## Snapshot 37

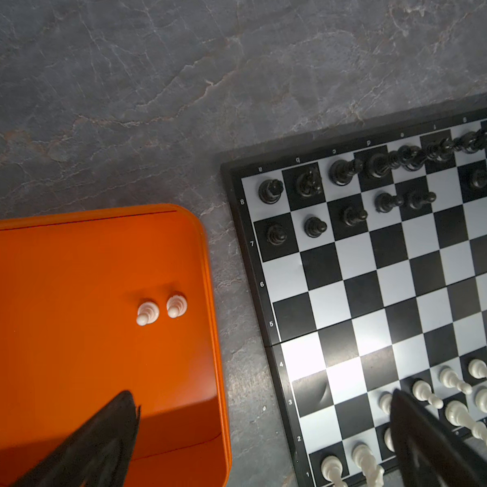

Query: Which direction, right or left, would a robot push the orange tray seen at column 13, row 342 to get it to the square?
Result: right
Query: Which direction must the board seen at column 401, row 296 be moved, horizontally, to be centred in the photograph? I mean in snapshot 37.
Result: left
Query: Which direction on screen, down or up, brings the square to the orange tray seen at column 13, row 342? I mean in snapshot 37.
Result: down
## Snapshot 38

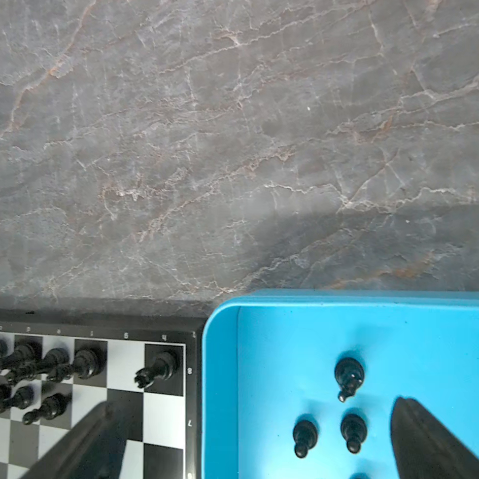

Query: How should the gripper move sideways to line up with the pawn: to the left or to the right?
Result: right
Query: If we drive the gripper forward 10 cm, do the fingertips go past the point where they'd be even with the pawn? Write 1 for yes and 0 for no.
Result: 1
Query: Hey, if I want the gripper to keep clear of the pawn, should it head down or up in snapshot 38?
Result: up
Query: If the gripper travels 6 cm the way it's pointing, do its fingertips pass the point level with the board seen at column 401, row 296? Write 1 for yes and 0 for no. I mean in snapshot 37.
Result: 0
